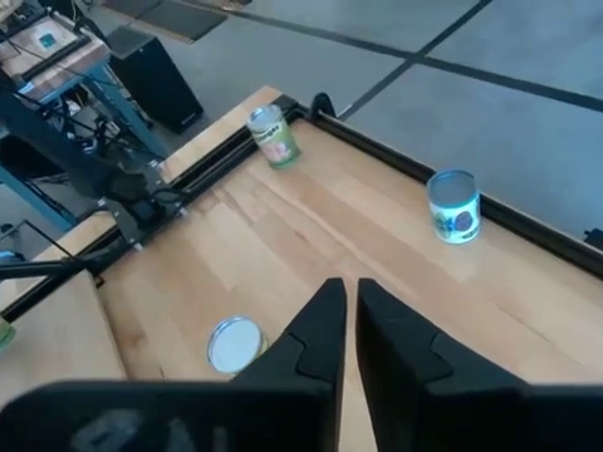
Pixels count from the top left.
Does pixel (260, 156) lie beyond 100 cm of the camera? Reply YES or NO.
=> NO
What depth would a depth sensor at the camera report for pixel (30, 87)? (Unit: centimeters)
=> approximately 167 cm
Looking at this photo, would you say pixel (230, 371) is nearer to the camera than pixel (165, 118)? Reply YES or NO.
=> YES
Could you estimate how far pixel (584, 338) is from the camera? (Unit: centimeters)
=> approximately 43 cm
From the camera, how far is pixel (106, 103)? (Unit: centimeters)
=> approximately 204 cm
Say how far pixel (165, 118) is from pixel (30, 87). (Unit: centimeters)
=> approximately 109 cm
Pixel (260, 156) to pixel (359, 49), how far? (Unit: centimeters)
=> approximately 211 cm
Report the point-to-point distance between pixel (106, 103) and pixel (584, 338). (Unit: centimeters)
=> approximately 218 cm
